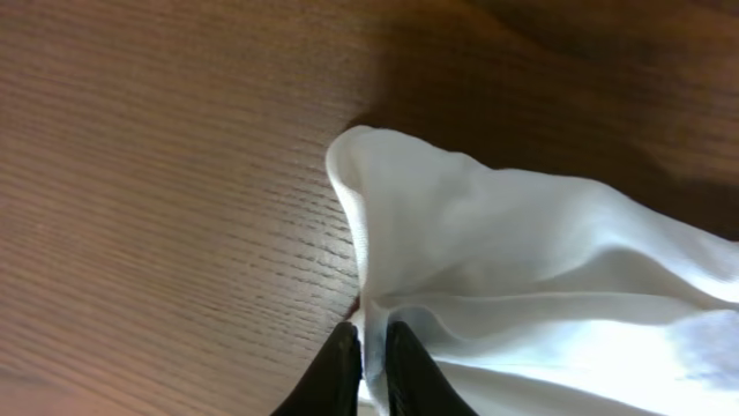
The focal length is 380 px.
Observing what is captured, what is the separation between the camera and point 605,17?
0.09 meters

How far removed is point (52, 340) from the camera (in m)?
0.16

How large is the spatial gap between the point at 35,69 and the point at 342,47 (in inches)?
4.24

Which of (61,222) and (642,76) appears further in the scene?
(61,222)

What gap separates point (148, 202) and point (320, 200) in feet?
0.21

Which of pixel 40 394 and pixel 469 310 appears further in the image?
pixel 40 394

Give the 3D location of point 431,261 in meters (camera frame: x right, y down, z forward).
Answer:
(0.017, 0.015, 0.109)

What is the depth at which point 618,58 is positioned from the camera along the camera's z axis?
0.09 metres

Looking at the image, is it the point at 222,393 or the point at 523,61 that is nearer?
the point at 523,61

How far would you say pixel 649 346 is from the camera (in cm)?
10.5

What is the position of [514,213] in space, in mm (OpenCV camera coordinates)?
(38, 1, 101)

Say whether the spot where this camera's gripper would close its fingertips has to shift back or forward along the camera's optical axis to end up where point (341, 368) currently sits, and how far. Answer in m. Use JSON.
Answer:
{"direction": "back", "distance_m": 0.027}

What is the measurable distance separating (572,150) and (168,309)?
153 mm

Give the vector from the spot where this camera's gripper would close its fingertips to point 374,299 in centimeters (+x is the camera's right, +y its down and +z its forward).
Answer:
(0.2, -0.6, 1.8)

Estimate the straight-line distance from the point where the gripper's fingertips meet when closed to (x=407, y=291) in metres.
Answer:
0.02

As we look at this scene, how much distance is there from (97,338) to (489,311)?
0.530 ft

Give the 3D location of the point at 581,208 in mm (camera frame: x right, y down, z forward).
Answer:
(54, 0, 97)

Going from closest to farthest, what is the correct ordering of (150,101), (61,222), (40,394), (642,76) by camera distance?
(642,76) → (150,101) → (61,222) → (40,394)

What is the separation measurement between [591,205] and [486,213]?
2.7 cm

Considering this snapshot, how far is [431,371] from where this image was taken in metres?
0.07

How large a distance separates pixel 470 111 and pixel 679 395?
0.11 metres

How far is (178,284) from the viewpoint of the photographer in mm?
142

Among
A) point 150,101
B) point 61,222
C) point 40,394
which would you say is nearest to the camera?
point 150,101

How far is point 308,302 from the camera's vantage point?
0.437 feet

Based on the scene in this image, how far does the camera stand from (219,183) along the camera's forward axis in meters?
0.13

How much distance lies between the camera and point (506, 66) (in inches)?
3.91

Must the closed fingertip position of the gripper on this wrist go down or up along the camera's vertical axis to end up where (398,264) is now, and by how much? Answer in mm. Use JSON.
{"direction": "up", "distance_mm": 18}
